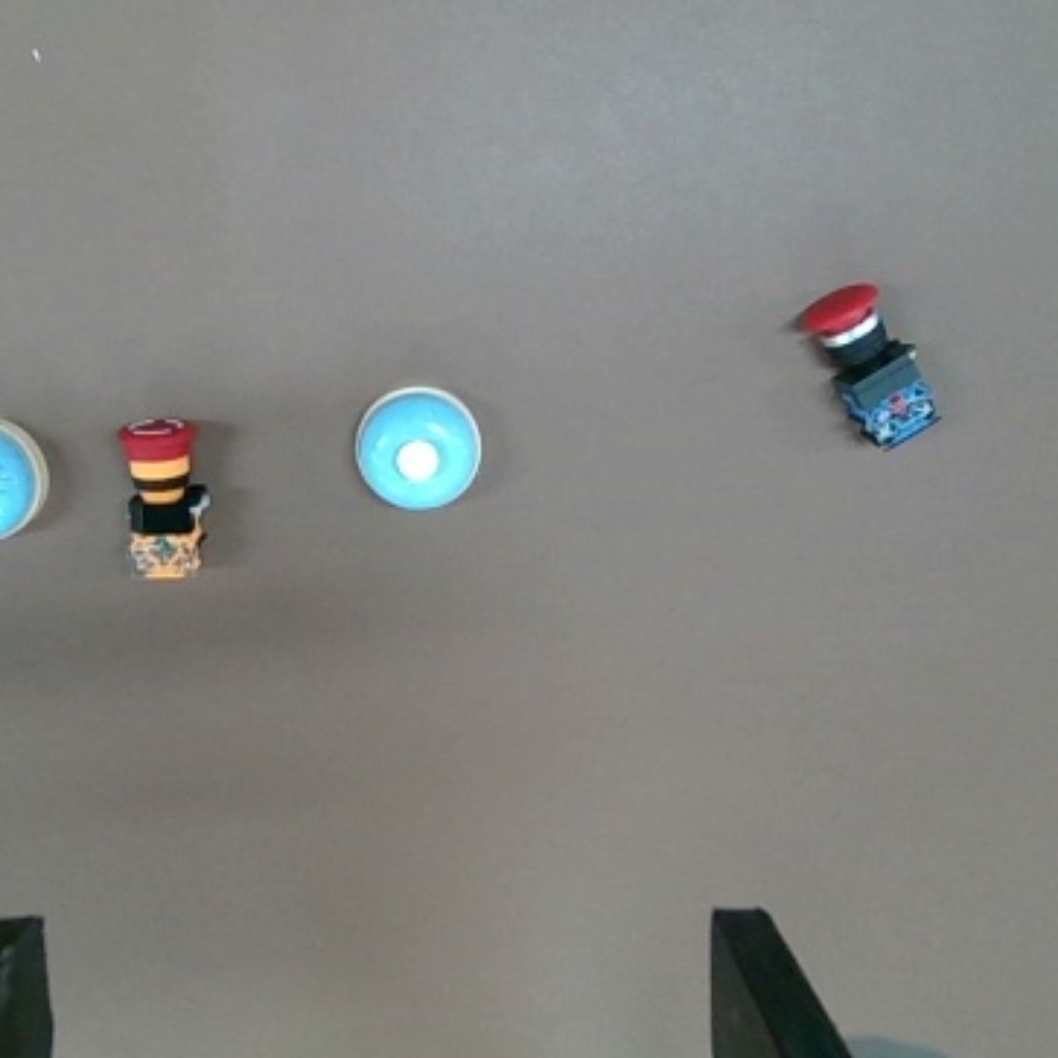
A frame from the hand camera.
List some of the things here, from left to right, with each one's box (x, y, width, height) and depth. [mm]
1. red orange black figurine: [119, 417, 91, 163]; 566 mm
2. light blue round object: [356, 388, 125, 122]; 548 mm
3. white round object: [393, 440, 50, 44]; 549 mm
4. blue black red figurine: [802, 283, 137, 166]; 558 mm

